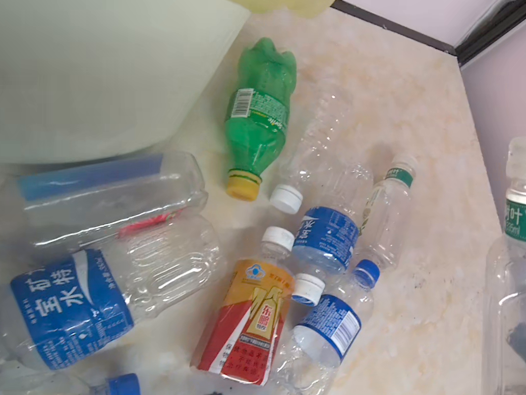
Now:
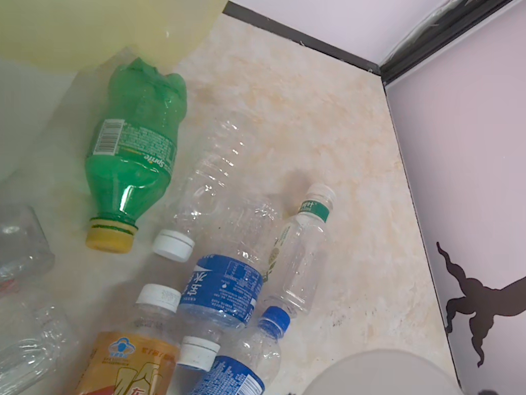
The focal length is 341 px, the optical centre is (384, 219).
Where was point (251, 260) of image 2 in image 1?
[349, 213]
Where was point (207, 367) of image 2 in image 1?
[315, 301]
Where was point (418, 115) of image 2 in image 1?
[495, 93]
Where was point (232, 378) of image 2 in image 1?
[335, 312]
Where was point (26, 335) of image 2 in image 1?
[195, 249]
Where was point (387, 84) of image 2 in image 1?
[463, 65]
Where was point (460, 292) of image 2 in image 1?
out of view
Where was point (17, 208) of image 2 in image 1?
[184, 155]
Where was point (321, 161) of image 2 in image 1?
[403, 136]
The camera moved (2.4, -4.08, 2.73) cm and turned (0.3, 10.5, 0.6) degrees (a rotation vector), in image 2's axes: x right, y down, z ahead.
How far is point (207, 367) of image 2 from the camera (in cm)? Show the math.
Match in image 1: (315, 301)
Lens distortion: small, but non-square pixels can throw off triangulation
Depth by eye ≈ 29.3 cm
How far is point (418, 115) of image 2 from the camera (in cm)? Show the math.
Match in image 1: (495, 93)
Lens distortion: small, but non-square pixels can throw off triangulation
Depth by eye ≈ 74.6 cm
